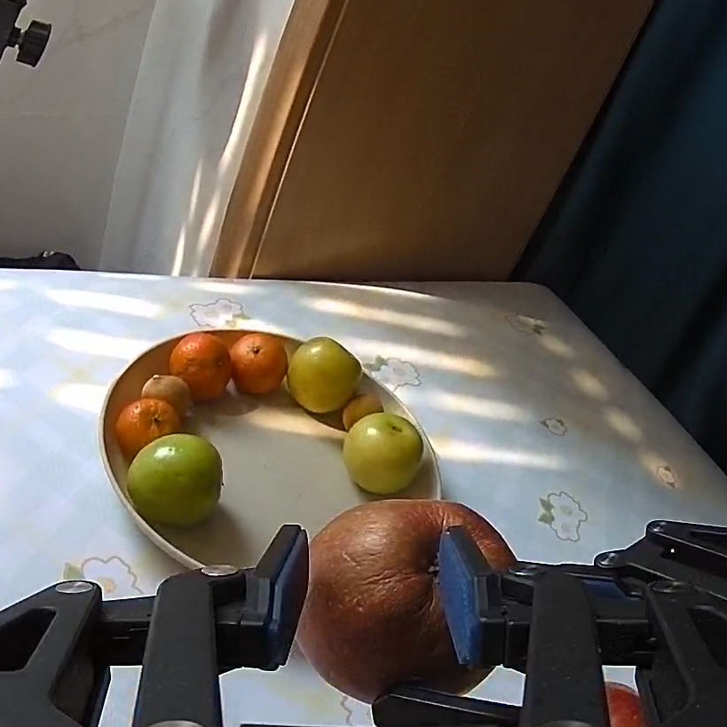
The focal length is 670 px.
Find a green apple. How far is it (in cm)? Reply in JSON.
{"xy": [384, 443], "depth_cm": 37.7}
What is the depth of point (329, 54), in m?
0.46
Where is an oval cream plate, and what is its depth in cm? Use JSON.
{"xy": [281, 455], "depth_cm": 39.3}
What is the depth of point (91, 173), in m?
1.02
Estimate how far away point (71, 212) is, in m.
1.05
